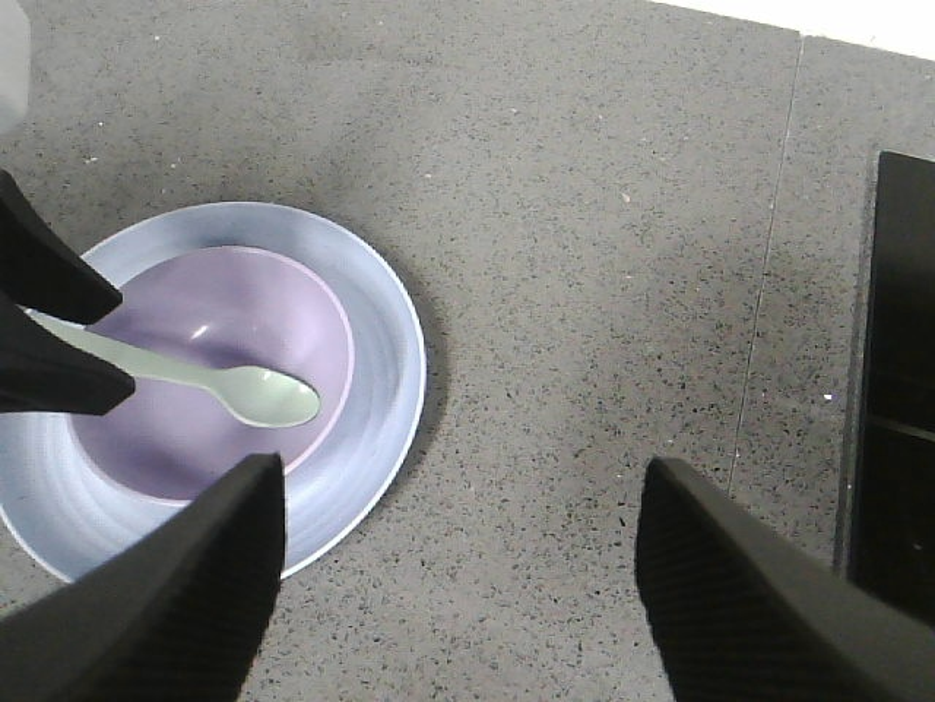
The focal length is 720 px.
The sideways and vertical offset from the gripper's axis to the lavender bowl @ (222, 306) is 13 cm left and 6 cm down.
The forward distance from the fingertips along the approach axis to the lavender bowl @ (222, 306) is 28 cm.
